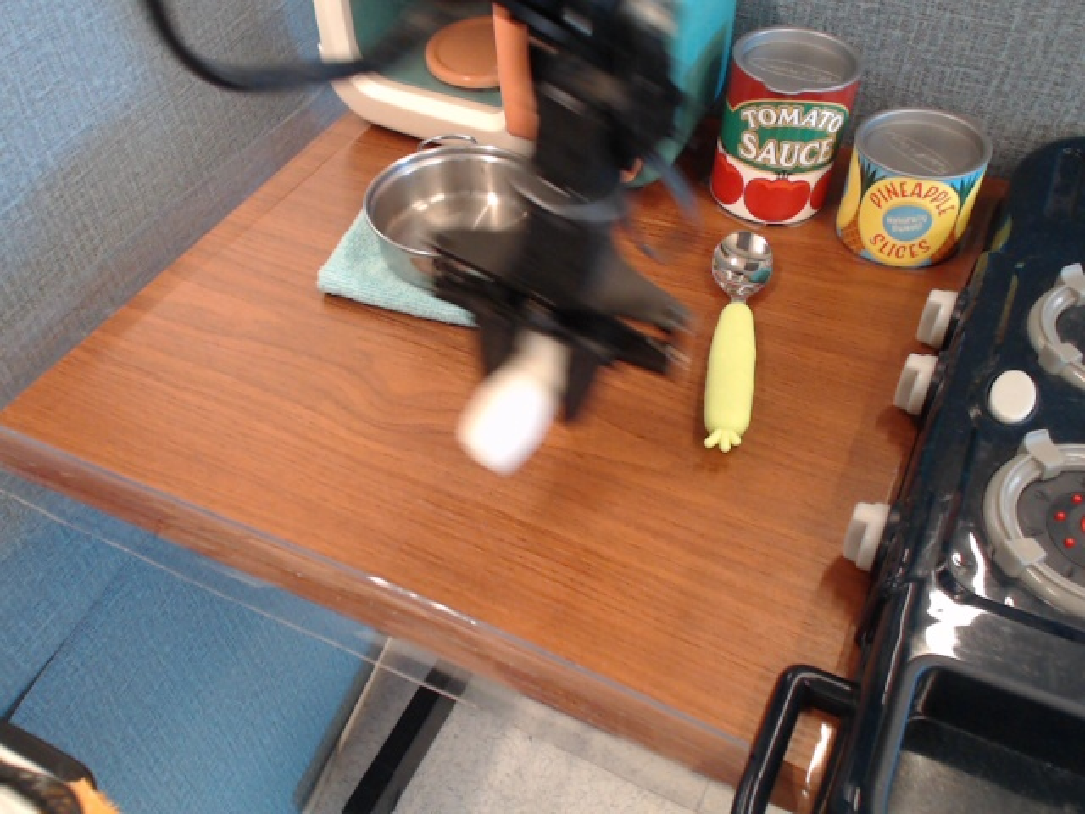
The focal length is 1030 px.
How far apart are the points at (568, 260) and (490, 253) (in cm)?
3.8
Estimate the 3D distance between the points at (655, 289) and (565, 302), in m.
0.036
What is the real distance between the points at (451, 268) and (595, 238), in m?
0.072
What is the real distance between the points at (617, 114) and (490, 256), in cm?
8.7
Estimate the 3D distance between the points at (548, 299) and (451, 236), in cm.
4.7
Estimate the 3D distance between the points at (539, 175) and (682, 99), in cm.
5.3
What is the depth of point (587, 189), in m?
0.335
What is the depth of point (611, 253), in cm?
38.1
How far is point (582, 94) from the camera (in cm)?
32.2
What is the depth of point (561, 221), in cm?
34.0
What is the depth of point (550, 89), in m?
0.322
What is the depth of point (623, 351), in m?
0.394
